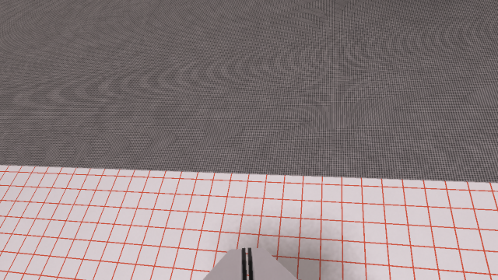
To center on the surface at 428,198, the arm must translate right.
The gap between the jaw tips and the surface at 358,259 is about 0.162 metres.
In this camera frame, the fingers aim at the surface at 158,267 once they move down.
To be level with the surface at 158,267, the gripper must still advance 0.151 metres.
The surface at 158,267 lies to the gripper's left.
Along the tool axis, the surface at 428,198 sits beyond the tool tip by 0.146 metres.
